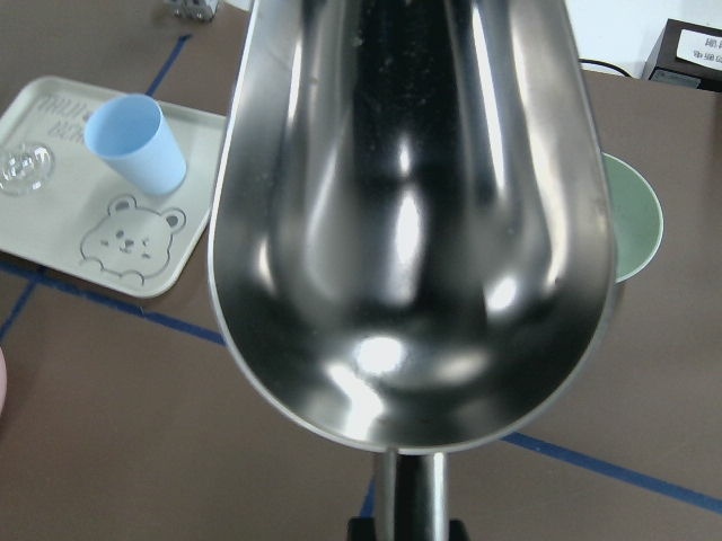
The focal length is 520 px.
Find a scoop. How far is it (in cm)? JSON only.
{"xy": [412, 254], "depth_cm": 18.5}
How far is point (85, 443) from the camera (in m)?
0.457
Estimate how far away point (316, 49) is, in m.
0.177
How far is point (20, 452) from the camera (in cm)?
46.0
